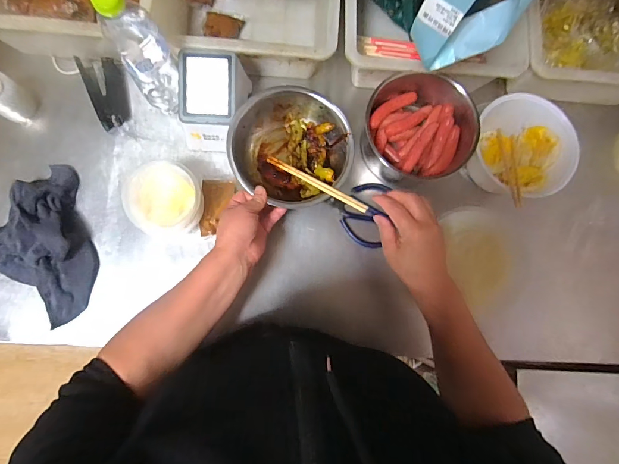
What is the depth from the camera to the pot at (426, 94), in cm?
57.3
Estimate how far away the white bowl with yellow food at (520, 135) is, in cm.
59.2
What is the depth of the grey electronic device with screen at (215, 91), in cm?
54.6
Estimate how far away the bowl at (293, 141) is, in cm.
55.4
